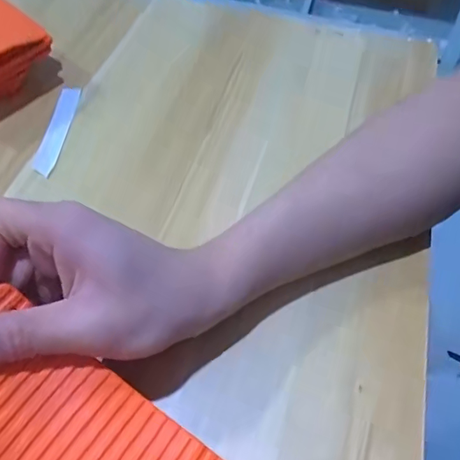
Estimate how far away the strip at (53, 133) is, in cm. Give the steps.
Endpoints: (75, 87), (39, 174)
True size: about 7.7 cm
Size in pixels = sqrt((75 - 39)^2 + (174 - 87)^2) = 94 px
Focal length: about 470 px
Depth = focal length * true size / size in pixels = 470 * 7.7 / 94 = 38.5 cm
